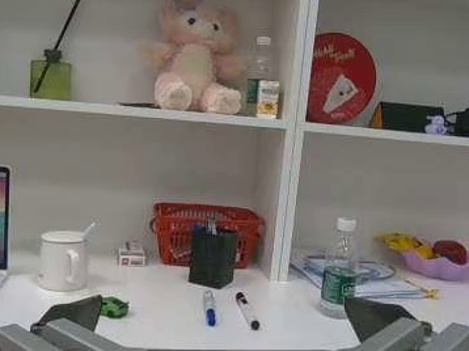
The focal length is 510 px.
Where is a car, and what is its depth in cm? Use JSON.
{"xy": [113, 307], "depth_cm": 80.6}
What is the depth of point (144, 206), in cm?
124.4
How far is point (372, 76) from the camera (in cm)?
118.9
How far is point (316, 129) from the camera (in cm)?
103.5
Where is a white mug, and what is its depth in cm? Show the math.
Pixel: (60, 259)
Endpoints: (40, 253), (87, 258)
Size in pixels = √((87 - 40)² + (258 - 253)²) = 47 px
Real size ≈ 8.1 cm
Distance = focal length × real size / size in pixels = 510 × 8.1 / 47 = 87.9 cm
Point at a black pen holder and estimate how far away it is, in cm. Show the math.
Pixel: (212, 257)
Endpoints: (209, 286), (216, 230)
Size in pixels = √((216 - 209)² + (286 - 230)²) = 56 px
Real size ≈ 11.2 cm
Distance = focal length × real size / size in pixels = 510 × 11.2 / 56 = 102.0 cm
